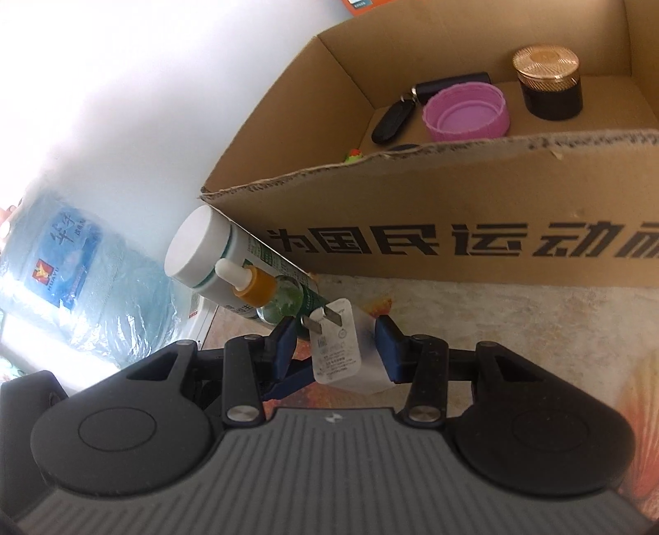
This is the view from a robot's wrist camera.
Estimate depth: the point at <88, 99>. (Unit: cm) 53.3 centimeters
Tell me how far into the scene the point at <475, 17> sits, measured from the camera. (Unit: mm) 190 millimeters
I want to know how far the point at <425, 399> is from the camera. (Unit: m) 0.061 meters
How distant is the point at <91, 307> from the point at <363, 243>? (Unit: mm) 503 millimeters
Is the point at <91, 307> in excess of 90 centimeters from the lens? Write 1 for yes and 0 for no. 0
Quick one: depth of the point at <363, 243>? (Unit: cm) 16.7 centimeters
